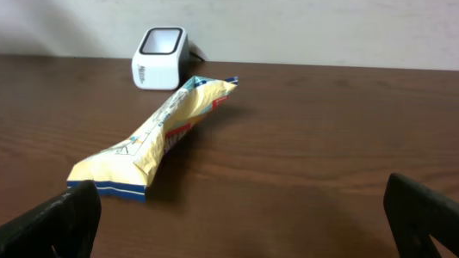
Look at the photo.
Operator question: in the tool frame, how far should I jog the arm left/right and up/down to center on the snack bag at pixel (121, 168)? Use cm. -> 11.2 centimetres left, 9.9 centimetres down
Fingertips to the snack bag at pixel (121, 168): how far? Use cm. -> about 20.9 centimetres
